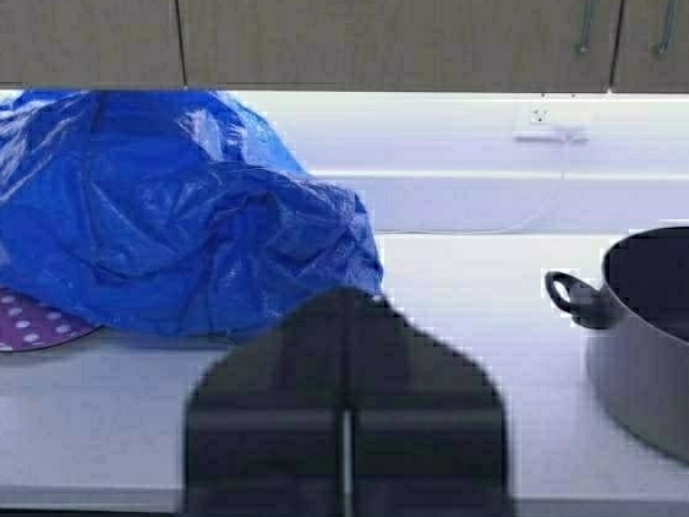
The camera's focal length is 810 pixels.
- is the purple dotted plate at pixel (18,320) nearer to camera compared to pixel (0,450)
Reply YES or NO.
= NO.
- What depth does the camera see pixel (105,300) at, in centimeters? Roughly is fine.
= 88
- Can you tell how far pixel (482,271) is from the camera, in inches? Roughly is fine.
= 43
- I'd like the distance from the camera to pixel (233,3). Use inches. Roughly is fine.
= 31
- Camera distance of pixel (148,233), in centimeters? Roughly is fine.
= 83
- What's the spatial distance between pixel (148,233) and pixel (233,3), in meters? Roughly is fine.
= 0.24
